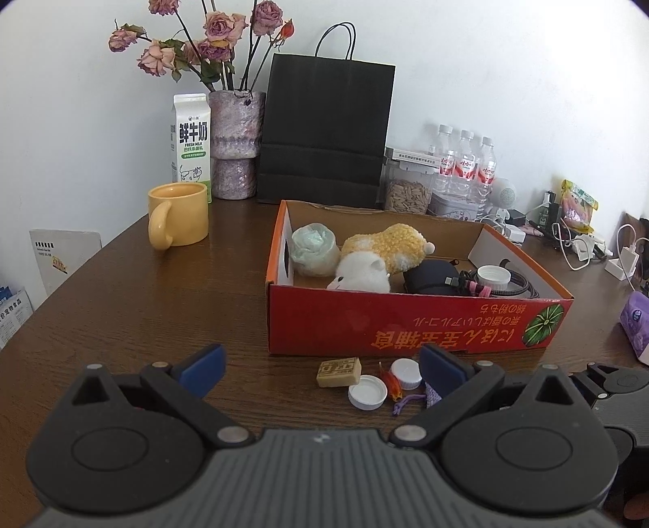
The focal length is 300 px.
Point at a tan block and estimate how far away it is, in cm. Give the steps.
Pixel: (339, 372)
Edge pixels: (317, 374), (361, 371)
Size in the image = sqrt((361 - 317)^2 + (374 - 371)^2) = 44 px
Real size: about 3.4 cm
Distance = focal length * real size / size in the image = 300 * 3.4 / 44 = 23.2 cm
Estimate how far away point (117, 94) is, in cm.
57.6
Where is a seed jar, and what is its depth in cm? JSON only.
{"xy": [408, 195], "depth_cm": 61.8}
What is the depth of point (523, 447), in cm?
4.5
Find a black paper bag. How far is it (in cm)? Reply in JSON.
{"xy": [325, 130], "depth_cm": 56.7}
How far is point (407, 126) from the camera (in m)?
0.655
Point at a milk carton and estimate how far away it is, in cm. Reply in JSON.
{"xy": [191, 142], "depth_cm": 51.5}
